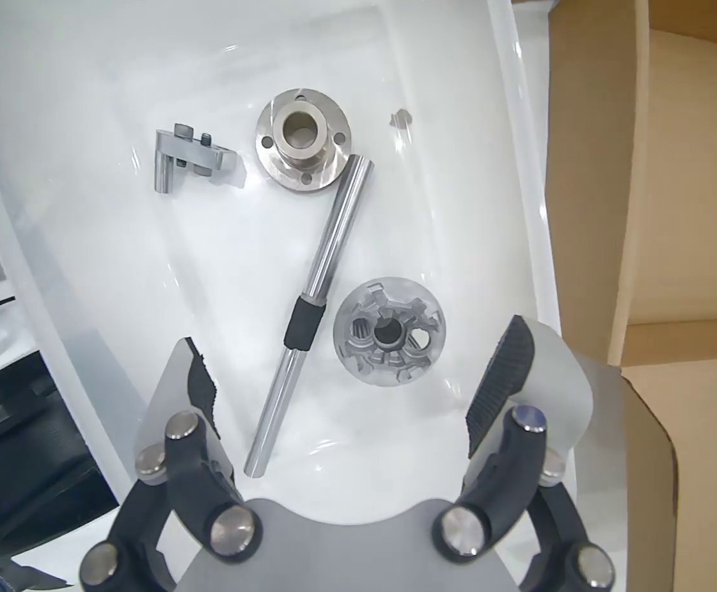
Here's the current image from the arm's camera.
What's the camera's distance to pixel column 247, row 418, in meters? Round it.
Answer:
The camera is 0.22 meters from pixel column 247, row 418.
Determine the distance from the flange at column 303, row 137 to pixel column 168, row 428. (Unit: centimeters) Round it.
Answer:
About 17 centimeters, straight-line.
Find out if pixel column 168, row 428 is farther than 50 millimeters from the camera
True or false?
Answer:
true
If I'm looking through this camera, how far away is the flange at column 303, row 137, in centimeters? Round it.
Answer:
Looks like 18 centimeters.
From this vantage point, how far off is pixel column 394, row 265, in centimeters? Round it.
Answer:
Looks like 21 centimeters.
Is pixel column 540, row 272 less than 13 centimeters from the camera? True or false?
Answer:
false
